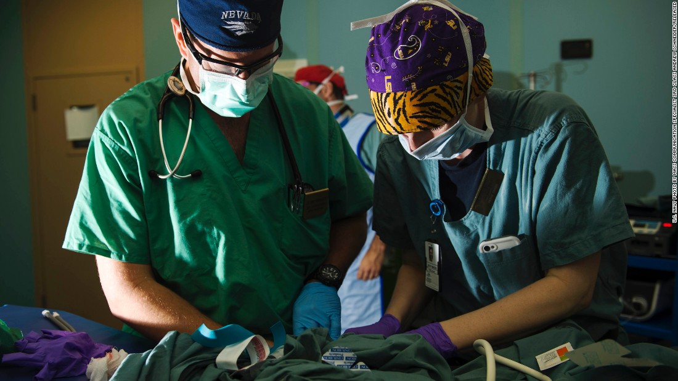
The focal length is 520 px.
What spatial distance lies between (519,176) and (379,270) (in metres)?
1.60

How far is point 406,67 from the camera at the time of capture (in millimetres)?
1088

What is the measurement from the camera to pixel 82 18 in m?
3.87

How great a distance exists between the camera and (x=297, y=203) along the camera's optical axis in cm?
134

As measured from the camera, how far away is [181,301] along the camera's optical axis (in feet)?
3.87

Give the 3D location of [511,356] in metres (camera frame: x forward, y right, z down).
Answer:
(1.02, 0.34, 0.33)

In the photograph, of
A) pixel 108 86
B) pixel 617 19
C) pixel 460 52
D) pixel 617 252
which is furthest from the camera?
pixel 108 86

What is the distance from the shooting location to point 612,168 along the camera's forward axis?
312 centimetres

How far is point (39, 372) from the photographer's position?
3.19 ft

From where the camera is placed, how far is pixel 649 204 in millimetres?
2887

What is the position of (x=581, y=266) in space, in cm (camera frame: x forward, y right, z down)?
(116, 55, 17)

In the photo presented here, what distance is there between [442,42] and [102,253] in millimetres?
875

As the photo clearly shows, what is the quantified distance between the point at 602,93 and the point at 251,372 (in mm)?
2987

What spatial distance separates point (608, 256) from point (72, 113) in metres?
3.82

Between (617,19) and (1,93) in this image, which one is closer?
(617,19)

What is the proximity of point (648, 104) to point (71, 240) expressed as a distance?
314 cm

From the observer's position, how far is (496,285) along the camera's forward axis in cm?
126

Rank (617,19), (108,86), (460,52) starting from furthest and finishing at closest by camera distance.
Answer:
(108,86), (617,19), (460,52)

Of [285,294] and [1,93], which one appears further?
[1,93]

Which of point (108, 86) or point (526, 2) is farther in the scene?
point (108, 86)

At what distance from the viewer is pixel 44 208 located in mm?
4031

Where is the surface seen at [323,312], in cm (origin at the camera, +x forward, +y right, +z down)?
(126, -4, 30)

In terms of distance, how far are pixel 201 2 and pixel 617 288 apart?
1223 millimetres
